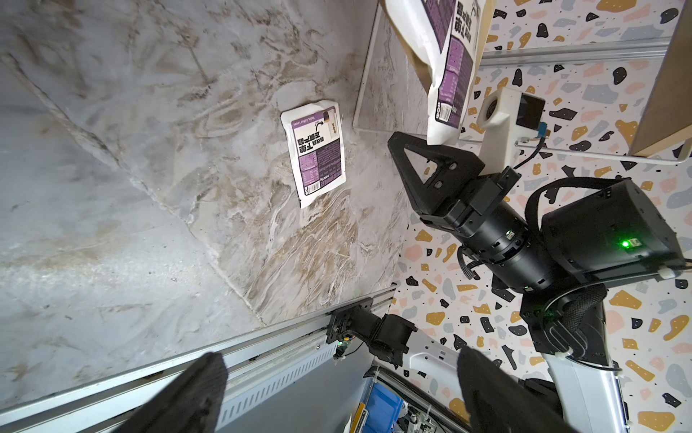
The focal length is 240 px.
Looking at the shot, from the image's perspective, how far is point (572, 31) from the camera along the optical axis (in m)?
0.60

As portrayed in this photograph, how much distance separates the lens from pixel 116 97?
0.545 feet

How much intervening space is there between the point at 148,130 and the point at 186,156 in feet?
0.10

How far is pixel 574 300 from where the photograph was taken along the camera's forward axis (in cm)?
21.8

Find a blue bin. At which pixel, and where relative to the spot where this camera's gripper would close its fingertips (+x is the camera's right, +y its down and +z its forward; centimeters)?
(378, 405), offset (14.2, 59.7, 83.8)

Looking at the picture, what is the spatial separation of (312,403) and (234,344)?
0.33 m

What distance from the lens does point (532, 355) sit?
0.67 meters

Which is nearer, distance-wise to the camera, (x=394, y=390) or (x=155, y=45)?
(x=155, y=45)

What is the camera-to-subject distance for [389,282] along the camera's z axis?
2.556 feet

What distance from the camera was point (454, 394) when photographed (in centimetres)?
74.3

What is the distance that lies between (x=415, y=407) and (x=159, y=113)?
931 millimetres

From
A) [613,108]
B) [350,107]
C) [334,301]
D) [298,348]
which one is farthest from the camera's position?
[613,108]

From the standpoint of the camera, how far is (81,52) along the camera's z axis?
149 mm

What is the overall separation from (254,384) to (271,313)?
103mm

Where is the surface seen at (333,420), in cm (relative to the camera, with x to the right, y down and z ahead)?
(-2.3, 51.0, 67.8)

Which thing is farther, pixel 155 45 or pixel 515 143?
pixel 515 143

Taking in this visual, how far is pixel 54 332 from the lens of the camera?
6.73 inches

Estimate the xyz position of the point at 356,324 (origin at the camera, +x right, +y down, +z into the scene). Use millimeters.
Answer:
(33, 211, 553)
